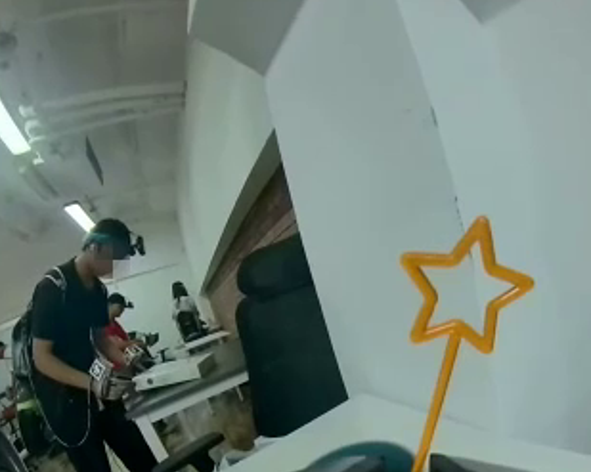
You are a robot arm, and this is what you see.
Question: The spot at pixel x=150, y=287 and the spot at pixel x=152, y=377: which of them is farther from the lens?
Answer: the spot at pixel x=150, y=287

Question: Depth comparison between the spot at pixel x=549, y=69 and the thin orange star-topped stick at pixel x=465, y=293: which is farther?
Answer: the thin orange star-topped stick at pixel x=465, y=293

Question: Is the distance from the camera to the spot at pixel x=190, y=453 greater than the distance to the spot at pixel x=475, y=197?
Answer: yes

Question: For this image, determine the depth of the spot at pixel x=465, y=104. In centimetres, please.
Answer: 24.8 centimetres

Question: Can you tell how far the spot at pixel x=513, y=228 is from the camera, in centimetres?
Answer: 21.1 centimetres

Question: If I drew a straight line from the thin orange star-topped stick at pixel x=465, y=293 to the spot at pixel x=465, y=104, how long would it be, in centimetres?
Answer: 19.1 centimetres

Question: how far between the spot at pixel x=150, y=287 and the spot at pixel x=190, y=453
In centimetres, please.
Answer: 434.8 centimetres

